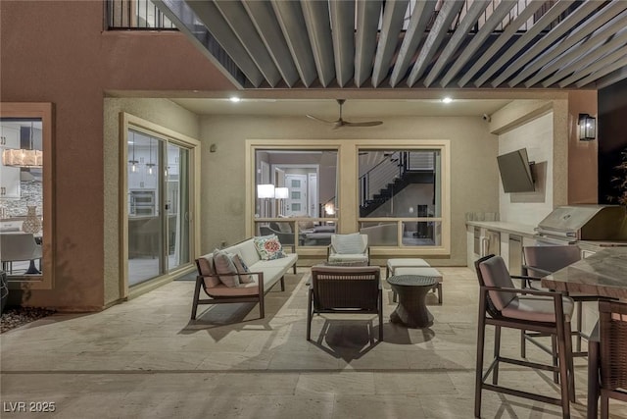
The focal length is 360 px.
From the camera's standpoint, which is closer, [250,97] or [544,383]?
[544,383]

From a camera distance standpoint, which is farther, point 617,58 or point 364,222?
point 364,222

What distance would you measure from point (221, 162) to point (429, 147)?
14.0ft

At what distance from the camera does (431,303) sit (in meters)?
4.88

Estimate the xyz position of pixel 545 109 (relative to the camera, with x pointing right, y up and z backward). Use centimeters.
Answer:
(323, 139, -508)

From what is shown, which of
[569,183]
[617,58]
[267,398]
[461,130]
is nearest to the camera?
[267,398]

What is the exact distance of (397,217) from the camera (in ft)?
25.1

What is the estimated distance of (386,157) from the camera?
7977 millimetres

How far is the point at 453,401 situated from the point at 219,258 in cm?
274

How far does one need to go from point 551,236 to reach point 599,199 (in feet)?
2.63

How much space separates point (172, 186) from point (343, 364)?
4789 millimetres

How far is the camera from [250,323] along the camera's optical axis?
13.7 ft

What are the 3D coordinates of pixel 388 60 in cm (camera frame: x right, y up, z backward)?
(72, 143, -349)

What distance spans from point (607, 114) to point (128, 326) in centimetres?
608

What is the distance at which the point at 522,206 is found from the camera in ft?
20.2

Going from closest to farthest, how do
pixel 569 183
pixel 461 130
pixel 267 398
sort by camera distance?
pixel 267 398 < pixel 569 183 < pixel 461 130

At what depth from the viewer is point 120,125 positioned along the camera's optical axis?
482 cm

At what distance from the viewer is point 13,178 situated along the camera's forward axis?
455 cm

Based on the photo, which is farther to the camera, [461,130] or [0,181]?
[461,130]

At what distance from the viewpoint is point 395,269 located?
5082mm

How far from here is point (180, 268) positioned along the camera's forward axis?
6824 millimetres

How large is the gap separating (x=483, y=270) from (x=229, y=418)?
6.25ft

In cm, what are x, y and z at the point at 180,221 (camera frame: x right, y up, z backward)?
(-253, -22, -694)
